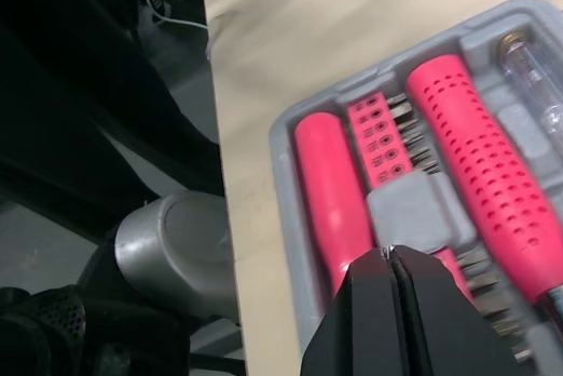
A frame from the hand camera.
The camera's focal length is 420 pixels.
### left or right: which way must the smooth pink handle at 519,225 shift to be centred horizontally in the frame?
left

### Is the smooth pink handle at 519,225 slimmer than 0.043 m? (yes/no)
yes

